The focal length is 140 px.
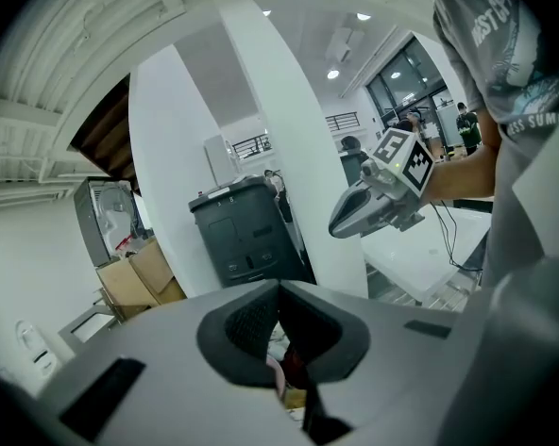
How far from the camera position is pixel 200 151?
5.080 ft

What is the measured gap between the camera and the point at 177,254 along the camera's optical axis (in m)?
0.79

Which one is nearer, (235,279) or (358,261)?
(358,261)

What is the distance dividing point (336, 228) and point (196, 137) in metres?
2.08

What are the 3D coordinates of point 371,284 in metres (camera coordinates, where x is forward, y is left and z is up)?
(0.959, -0.710, -0.484)

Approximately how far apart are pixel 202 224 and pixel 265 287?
0.88 metres

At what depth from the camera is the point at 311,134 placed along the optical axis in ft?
1.48

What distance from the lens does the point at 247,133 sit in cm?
496.6

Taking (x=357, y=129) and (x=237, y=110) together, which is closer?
(x=237, y=110)

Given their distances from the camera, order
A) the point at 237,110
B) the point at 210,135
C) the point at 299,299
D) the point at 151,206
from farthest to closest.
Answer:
the point at 237,110 → the point at 210,135 → the point at 151,206 → the point at 299,299

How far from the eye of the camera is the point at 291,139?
1.488 feet

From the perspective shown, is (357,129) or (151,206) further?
(357,129)

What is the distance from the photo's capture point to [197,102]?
1749mm

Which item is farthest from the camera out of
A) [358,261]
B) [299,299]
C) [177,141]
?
[177,141]

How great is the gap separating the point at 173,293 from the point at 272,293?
1.05 meters

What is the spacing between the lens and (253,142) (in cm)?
536.3

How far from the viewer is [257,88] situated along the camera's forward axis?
0.40 meters

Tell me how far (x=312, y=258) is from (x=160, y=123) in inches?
58.29

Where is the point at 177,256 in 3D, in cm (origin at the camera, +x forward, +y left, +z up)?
(79.1, 64.6, -21.9)

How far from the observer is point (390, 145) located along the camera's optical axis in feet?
0.54

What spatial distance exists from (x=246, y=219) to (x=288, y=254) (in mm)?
349

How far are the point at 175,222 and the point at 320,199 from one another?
3.063 feet

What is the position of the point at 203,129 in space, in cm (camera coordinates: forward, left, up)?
(179.9, 118.8, 144.8)
